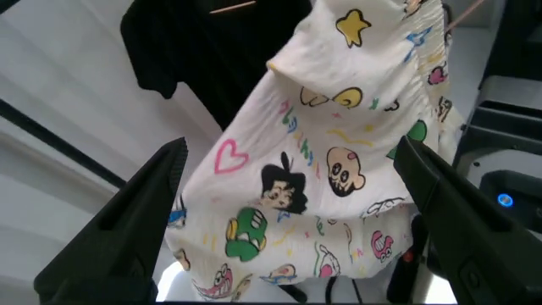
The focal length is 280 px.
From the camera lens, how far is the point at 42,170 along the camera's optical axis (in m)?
0.82

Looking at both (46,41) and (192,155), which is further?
(192,155)

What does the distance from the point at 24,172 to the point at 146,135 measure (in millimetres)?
370

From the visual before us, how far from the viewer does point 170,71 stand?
2.306ft

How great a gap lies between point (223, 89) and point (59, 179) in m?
0.62

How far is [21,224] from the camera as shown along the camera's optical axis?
0.82 metres

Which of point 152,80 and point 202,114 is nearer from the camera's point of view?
point 152,80

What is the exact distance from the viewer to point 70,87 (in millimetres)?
798

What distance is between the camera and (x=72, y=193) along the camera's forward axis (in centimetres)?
90.5

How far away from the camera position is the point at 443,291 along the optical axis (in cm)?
28.7

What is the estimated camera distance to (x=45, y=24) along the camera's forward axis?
2.309ft

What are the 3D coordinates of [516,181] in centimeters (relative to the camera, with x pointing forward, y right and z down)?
(33.8, 31.2, 3.5)

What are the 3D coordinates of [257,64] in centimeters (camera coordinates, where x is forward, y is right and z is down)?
(70.4, -2.9, -23.0)

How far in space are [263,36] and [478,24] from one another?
1.41 metres

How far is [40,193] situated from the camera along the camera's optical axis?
32.49 inches

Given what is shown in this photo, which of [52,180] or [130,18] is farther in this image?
[52,180]

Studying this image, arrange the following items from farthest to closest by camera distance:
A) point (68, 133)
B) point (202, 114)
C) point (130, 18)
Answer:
point (202, 114), point (68, 133), point (130, 18)

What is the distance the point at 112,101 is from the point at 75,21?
243 mm

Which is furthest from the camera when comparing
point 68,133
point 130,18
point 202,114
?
point 202,114

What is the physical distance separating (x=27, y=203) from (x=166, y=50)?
0.64 meters

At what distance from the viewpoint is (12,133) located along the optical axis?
74.3 centimetres

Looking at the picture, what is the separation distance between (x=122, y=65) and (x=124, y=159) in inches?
13.44

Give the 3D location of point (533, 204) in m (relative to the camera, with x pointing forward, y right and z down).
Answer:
(0.326, 0.322, 0.062)
